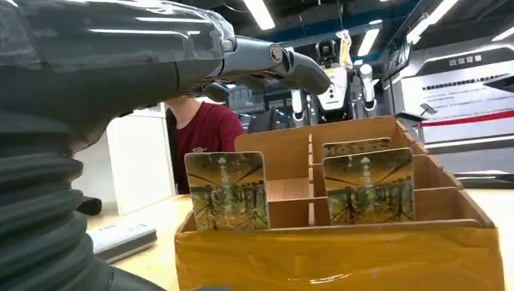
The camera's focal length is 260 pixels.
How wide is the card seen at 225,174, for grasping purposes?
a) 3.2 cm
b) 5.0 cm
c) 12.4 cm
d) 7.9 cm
b
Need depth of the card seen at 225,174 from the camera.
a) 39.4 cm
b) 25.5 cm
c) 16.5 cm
c
